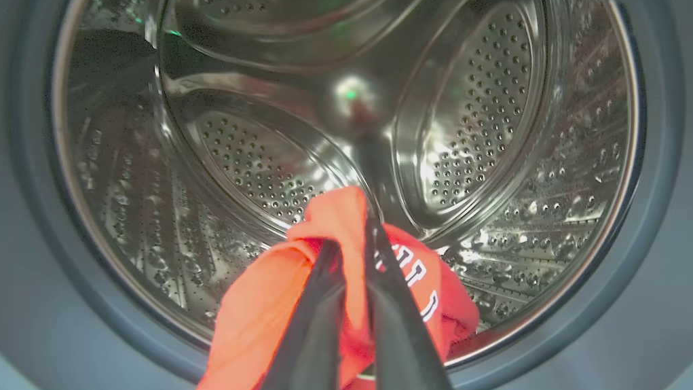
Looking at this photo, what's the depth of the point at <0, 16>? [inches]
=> 5.4
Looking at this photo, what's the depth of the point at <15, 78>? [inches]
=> 6.6
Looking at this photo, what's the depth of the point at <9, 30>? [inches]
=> 5.9
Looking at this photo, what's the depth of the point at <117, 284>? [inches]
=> 9.4
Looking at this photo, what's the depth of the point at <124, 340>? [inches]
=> 8.7
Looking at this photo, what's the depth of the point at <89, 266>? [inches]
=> 8.9
